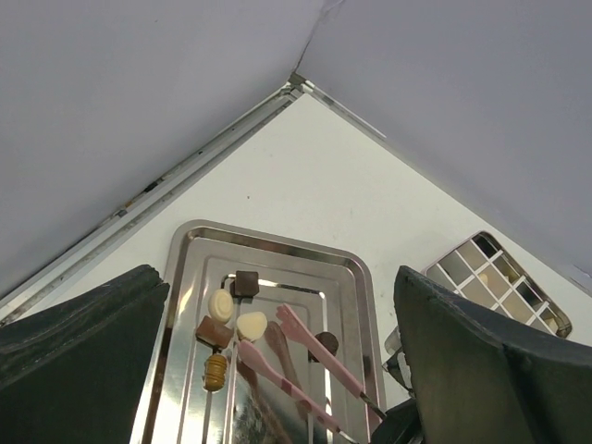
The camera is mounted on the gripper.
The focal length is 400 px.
Which side of the fingers is the tray at column 315, row 279 on, and how far over? Tell me briefly.
From here, 38mm right.
What distance is the tray at column 315, row 279 from the camera at? Tell me briefly.
Roughly 511mm.
